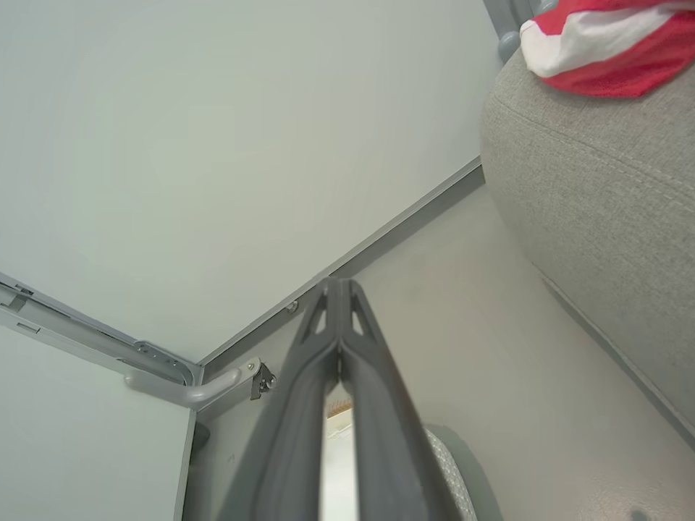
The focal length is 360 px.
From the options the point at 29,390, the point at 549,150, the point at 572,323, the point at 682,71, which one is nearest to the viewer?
the point at 682,71

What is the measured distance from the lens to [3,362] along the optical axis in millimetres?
544

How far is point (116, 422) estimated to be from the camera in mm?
646

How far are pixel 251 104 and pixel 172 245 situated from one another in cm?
32.0

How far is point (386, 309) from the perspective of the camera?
721 millimetres

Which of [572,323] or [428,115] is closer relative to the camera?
[572,323]

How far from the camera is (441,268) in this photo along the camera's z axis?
68.7 cm

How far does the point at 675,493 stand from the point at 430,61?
0.618 m

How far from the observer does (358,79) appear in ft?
1.856

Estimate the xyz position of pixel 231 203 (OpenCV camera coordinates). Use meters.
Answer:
(-0.218, -0.106, 0.654)

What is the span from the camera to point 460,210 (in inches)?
29.32

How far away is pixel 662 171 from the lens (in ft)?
0.638

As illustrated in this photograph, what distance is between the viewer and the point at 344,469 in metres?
0.488

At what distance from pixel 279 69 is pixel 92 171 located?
0.358 meters

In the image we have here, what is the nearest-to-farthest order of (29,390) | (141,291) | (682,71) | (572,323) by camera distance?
(682,71) → (572,323) → (29,390) → (141,291)

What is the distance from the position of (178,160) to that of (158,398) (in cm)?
51.4

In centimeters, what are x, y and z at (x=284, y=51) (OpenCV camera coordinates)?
(-9.4, -31.4, 52.2)

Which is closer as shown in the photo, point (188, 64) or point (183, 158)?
point (188, 64)

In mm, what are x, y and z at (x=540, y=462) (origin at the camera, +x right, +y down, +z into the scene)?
(228, 240, 427)

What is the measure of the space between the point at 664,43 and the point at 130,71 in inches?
23.55

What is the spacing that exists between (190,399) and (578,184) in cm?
82.3

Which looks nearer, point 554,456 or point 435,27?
point 554,456

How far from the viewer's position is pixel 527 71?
305 millimetres
